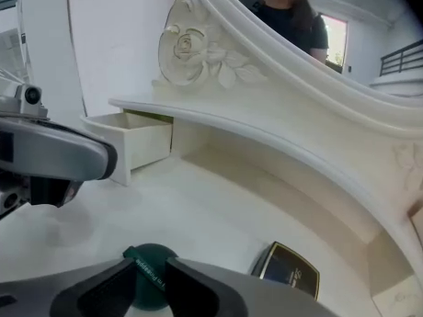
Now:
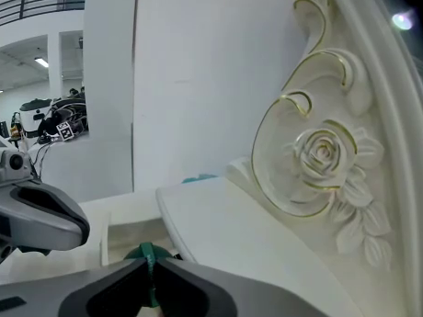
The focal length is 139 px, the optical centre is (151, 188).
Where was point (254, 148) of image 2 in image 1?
[160, 63]
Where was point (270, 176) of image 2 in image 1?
[173, 74]
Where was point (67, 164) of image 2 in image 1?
hidden
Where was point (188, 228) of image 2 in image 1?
[128, 100]
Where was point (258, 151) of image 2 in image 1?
[163, 63]
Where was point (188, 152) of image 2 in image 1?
[130, 94]
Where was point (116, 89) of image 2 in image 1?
[62, 70]
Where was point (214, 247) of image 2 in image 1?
[143, 100]
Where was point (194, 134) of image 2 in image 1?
[131, 79]
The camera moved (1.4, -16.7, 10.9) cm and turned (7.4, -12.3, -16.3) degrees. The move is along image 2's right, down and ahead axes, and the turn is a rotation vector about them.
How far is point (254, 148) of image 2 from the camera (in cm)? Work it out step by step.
Match in image 1: (160, 63)
Lens distortion: too large to triangulate
Estimated depth ≈ 15.3 cm
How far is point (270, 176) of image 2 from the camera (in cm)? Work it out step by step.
Match in image 1: (173, 74)
Lens distortion: too large to triangulate
Estimated depth ≈ 14.2 cm
